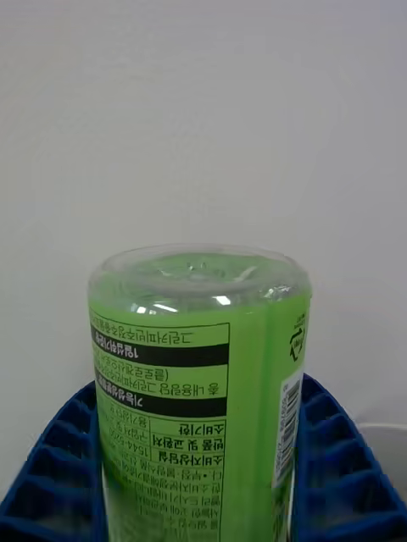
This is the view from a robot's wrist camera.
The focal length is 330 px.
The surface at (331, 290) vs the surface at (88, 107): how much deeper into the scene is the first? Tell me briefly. Around 6.2 centimeters, I think.
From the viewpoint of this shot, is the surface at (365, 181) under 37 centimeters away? Yes.
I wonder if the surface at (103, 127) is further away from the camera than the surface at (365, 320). No.
